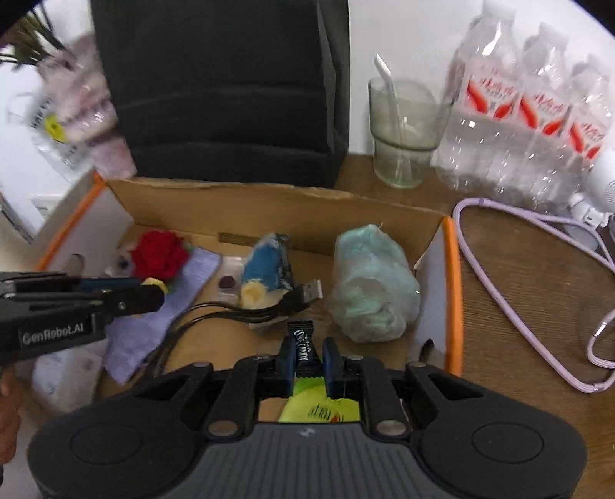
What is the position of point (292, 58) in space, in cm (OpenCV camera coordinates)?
(-1.2, -15.8, 16.3)

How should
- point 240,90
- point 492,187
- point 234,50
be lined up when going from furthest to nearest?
point 492,187, point 240,90, point 234,50

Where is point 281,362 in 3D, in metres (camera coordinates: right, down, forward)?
(-0.010, 0.031, 0.100)

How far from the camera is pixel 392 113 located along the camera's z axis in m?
0.224

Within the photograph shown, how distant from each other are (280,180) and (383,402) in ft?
0.796

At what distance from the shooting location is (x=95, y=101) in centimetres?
22.7

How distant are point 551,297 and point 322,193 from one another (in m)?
0.246

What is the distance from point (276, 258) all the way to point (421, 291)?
108 mm

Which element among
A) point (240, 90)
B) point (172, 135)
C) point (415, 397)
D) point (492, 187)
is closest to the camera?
point (415, 397)

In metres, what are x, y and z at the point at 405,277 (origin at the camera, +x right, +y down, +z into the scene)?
(0.061, 0.000, 0.174)

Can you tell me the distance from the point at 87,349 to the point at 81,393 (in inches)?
1.46

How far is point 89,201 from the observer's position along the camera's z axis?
220 millimetres

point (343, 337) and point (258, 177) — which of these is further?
point (258, 177)

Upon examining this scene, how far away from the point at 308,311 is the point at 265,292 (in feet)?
0.118

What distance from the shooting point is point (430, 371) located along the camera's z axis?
0.083 metres

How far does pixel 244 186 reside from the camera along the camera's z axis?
0.202m

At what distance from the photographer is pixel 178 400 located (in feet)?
0.209

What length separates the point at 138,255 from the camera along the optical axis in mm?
223

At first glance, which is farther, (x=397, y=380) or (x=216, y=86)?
(x=216, y=86)

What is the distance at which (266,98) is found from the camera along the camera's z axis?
200mm

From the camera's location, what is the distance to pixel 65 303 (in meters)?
0.095

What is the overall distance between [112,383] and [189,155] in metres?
0.241

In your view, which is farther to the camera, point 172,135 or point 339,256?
point 172,135
